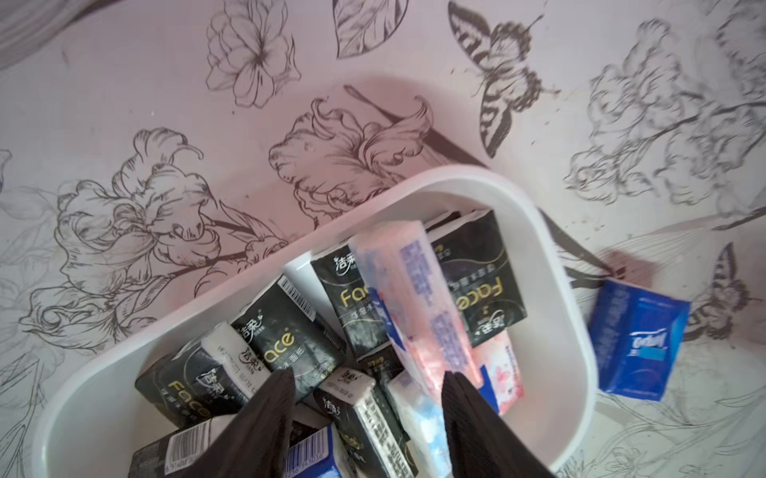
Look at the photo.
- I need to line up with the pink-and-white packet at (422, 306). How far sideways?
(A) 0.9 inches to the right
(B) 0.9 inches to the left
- A
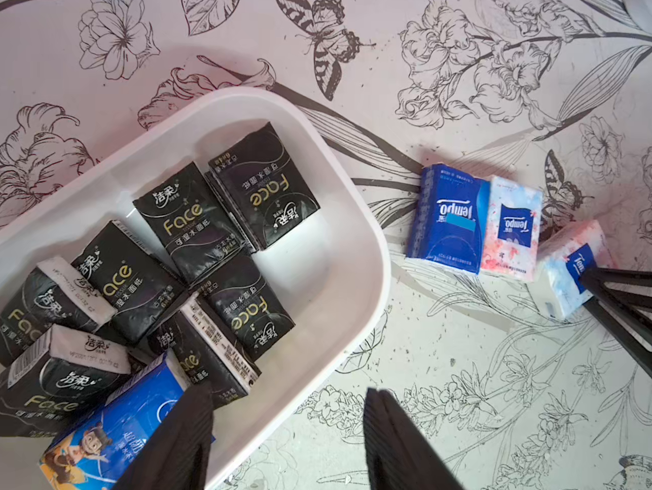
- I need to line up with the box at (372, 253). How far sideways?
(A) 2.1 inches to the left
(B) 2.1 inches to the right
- B
